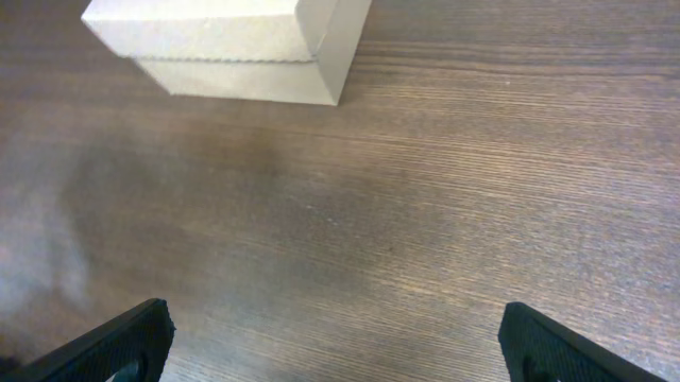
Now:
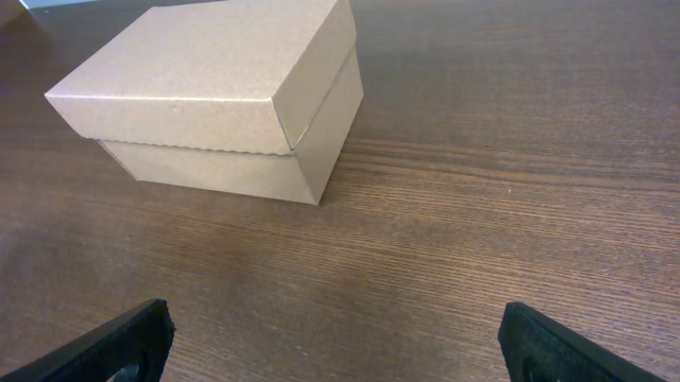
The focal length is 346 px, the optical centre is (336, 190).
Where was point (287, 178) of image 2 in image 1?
[309, 83]
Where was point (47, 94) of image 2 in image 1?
[83, 16]
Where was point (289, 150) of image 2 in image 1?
[311, 56]
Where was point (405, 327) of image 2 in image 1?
[413, 199]
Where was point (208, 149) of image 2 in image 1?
[237, 60]
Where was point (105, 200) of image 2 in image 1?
[146, 114]
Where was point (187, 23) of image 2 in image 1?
out of view
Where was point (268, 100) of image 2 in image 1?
[291, 10]
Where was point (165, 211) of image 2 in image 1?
[202, 121]
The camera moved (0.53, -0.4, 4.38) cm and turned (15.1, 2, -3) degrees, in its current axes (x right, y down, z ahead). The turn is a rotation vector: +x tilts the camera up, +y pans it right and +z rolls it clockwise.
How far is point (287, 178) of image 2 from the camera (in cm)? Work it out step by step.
Same point in image 1: (309, 83)
Lens distortion: small
Without the rotation = (309, 83) rotated by (-15.1, -2, 3) degrees = (301, 176)
Disparity in x = 301 - 287 = 14 px
Pixels from centre = 301 - 336 = -35 px
Depth = (focal length * move right - pixels from centre * move ahead) / disparity = (346 * 0.53 - (-35) * 4.38) / 14 = (183.38 - (-153.3)) / 14 = 336.68 / 14 = 24.0 cm
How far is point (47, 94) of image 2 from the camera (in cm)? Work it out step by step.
Same point in image 1: (83, 16)
Lens distortion: small
Without the rotation = (83, 16) rotated by (-15.1, -2, 3) degrees = (96, 104)
Disparity in x = 96 - 47 = 49 px
Pixels from centre = 96 - 336 = -240 px
Depth = (focal length * move right - pixels from centre * move ahead) / disparity = (346 * 0.53 - (-240) * 4.38) / 49 = (183.38 - (-1051.2)) / 49 = 1234.58 / 49 = 25.2 cm
